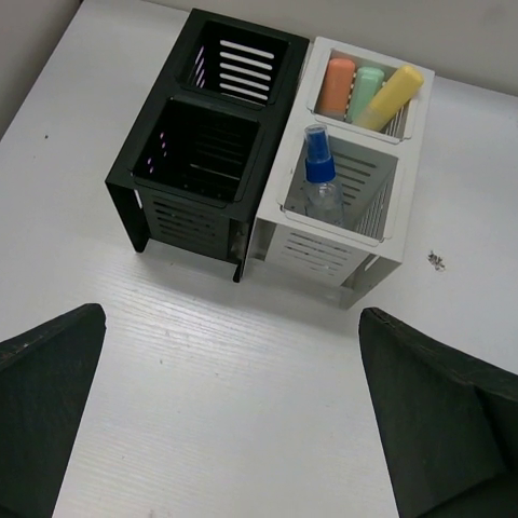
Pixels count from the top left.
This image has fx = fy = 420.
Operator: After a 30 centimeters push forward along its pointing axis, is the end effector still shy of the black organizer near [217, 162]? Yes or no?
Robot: no
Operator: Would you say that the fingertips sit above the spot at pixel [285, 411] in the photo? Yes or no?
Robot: yes
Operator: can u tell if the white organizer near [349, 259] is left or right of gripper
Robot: right
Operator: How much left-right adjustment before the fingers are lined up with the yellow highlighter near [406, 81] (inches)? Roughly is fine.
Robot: right by 5 inches
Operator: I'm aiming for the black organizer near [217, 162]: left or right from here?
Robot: left
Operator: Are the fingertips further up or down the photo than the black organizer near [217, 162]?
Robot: down
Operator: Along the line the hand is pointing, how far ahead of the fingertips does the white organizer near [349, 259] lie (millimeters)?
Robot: 134 millimeters
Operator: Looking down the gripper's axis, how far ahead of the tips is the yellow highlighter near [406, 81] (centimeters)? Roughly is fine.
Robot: 24 centimeters
